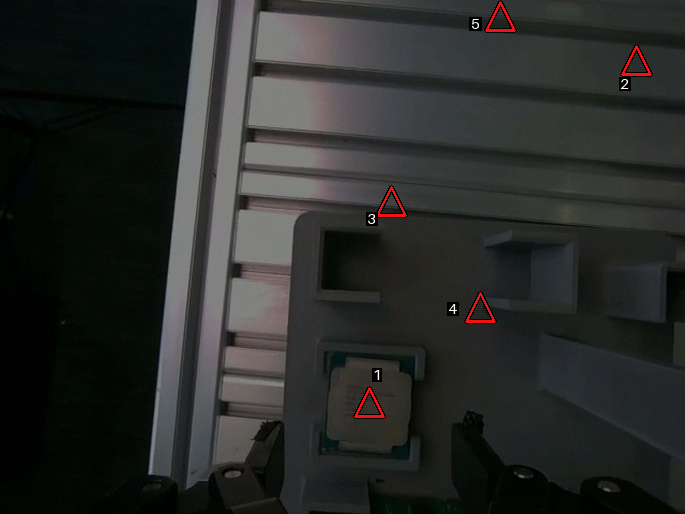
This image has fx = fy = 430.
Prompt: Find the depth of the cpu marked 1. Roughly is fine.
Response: The depth is 22 cm.

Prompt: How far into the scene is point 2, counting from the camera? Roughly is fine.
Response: It's 25 cm away.

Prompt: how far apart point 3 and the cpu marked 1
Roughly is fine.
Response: Best guess: 11 cm.

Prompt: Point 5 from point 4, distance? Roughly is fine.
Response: Straight line: 17 cm.

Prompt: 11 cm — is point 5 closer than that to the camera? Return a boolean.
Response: False

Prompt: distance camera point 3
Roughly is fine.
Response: The depth is 25 cm.

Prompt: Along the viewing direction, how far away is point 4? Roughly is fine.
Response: That's 24 cm.

